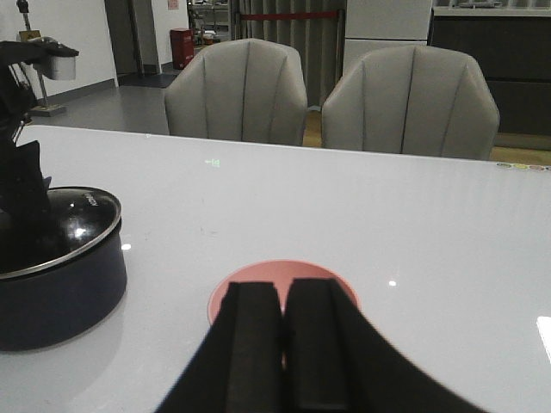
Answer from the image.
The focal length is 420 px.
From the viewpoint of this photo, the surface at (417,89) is 128 cm away.
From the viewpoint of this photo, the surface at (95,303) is 44 cm away.
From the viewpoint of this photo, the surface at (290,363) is 9 cm away.
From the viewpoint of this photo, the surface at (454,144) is 123 cm away.
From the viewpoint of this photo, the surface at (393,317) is 45 cm away.
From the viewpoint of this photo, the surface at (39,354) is 41 cm away.
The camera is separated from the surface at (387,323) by 45 cm.
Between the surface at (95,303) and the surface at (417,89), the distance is 112 cm.
